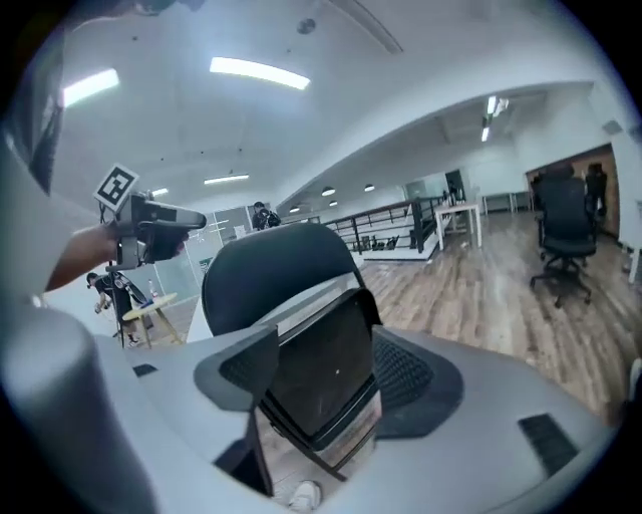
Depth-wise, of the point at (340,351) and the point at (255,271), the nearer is the point at (255,271).
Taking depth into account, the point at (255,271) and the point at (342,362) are 37.3 cm apart.
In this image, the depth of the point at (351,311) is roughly 44.4 cm.
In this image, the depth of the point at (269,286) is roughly 35.6 cm.
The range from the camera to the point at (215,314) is 27.0 cm.
